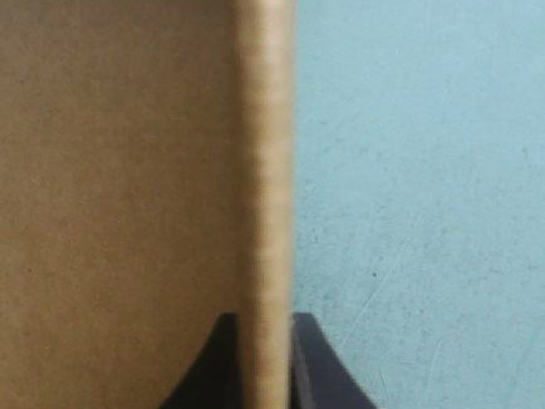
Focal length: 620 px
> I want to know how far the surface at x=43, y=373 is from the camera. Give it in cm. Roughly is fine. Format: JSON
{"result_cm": 20}
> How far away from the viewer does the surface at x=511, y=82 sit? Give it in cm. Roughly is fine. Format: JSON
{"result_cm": 38}
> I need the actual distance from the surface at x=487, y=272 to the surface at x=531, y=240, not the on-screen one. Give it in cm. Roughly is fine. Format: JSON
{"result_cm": 3}
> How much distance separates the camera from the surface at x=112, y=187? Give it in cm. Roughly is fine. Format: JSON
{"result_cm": 19}
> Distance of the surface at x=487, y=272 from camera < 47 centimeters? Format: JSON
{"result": true}
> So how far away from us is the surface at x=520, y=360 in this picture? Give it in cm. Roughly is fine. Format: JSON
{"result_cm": 33}
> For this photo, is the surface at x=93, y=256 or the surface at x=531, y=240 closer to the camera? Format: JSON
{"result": "surface at x=93, y=256"}
